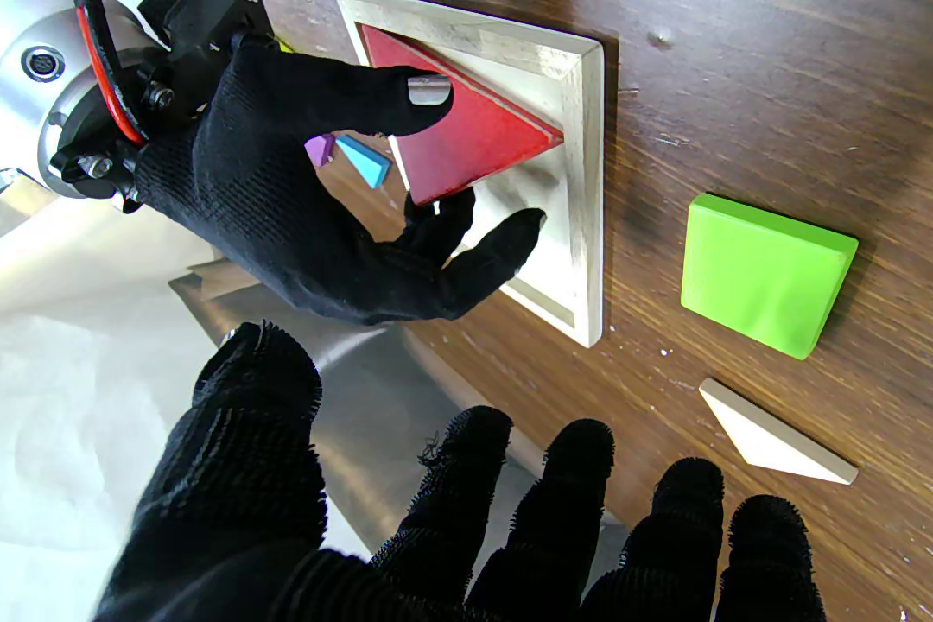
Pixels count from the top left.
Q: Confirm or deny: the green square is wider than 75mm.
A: no
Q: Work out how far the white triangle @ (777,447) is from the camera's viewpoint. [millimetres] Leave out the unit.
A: 208
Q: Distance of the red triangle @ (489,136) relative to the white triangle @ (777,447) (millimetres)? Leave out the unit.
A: 185
